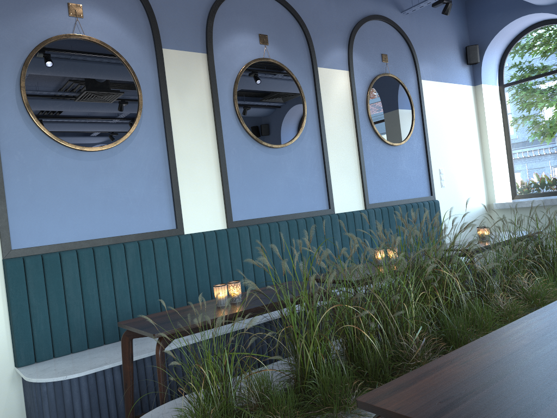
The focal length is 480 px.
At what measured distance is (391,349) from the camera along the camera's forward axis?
209 cm

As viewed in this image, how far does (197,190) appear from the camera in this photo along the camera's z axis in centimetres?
405

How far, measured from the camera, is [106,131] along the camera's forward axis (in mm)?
3597

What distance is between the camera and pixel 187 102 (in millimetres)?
4048

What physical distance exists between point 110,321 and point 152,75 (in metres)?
1.93

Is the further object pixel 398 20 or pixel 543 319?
pixel 398 20

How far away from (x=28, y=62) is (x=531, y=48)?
6.37 metres

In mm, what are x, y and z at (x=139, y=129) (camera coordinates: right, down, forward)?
(-1087, -619, 3771)

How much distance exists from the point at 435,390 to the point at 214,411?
32.6 inches

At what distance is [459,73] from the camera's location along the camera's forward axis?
263 inches

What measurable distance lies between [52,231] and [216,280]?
132 centimetres

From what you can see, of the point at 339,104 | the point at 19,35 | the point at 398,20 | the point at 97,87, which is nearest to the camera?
the point at 19,35

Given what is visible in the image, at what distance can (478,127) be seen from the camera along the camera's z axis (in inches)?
271

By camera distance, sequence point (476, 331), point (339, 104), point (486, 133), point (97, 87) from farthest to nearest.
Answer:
point (486, 133) → point (339, 104) → point (97, 87) → point (476, 331)

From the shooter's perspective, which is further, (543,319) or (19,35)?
(19,35)

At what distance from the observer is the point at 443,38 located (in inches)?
255

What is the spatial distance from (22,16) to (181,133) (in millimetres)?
1365

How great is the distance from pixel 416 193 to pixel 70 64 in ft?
13.4

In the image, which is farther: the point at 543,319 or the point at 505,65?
the point at 505,65

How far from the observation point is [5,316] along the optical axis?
3121 mm

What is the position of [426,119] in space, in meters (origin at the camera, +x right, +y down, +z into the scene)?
(1.86, -1.12, 6.06)

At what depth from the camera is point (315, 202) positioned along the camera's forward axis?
484 cm

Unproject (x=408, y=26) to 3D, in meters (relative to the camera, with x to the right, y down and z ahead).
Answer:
(1.62, -2.28, 6.02)
